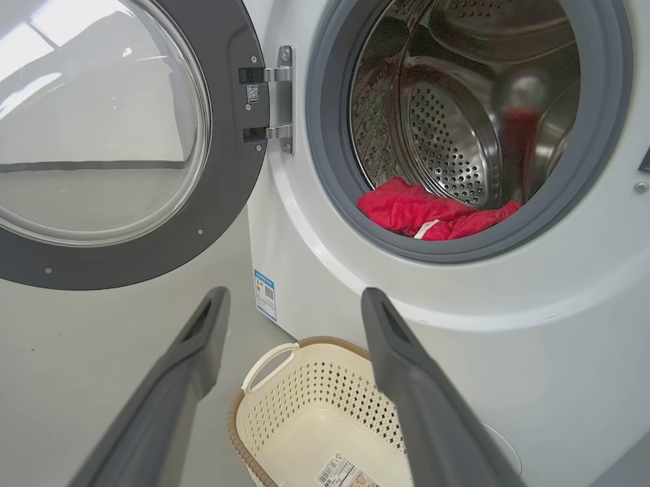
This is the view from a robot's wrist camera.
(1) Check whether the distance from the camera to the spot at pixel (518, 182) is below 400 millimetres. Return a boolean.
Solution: false
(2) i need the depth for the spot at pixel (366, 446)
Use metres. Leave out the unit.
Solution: 0.495
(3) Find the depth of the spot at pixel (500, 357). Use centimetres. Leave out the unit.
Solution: 36.7
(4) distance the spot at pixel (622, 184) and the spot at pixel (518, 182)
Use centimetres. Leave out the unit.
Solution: 39.9
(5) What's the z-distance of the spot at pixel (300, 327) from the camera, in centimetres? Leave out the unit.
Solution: 62.6
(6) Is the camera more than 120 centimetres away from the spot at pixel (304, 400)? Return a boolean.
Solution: false
